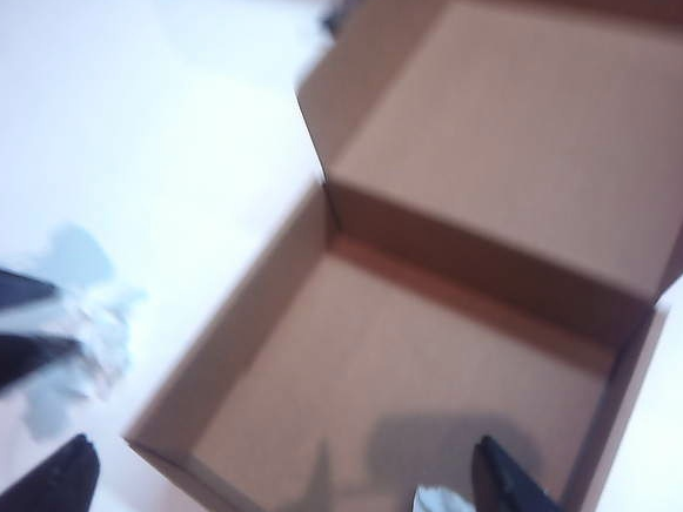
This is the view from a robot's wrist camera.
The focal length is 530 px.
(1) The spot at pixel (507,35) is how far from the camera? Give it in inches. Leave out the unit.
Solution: 14.2
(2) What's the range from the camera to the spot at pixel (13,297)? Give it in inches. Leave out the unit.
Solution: 13.5
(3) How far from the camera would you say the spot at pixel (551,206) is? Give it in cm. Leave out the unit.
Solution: 29.1
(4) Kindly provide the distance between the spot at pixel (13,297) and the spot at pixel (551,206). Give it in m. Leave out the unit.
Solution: 0.333
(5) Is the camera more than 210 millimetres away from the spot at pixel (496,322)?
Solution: Yep.
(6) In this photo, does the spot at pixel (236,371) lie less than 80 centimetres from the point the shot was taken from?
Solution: Yep.
